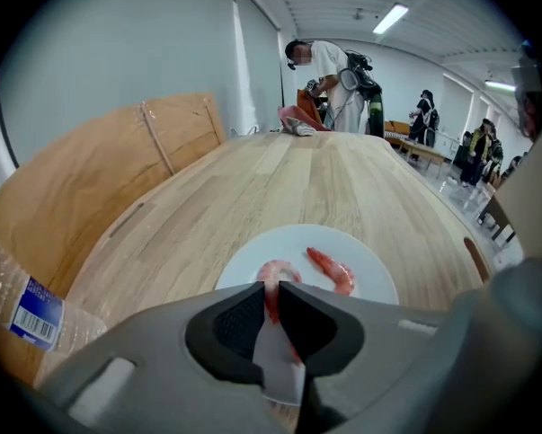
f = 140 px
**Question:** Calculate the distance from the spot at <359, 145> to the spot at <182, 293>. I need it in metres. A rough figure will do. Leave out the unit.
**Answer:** 0.59

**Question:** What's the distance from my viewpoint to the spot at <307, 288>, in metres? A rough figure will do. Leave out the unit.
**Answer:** 0.09

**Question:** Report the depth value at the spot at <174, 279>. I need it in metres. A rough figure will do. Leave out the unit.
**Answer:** 0.13

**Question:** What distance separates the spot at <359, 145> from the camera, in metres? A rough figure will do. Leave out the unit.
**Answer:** 0.39

